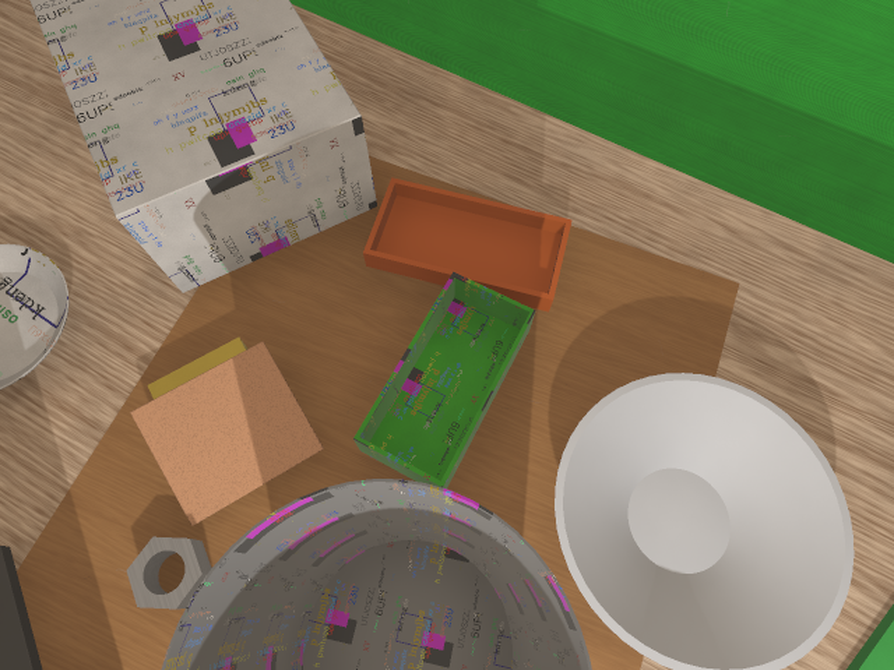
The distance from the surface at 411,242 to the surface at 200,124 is 0.16 m.
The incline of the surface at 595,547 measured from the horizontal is 38°.
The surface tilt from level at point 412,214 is 0°.
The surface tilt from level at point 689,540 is 0°.
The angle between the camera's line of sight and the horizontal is 67°.
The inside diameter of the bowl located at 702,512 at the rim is 0.16 m.
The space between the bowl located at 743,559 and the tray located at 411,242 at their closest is 0.08 m.
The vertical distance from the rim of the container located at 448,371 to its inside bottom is 0.03 m.
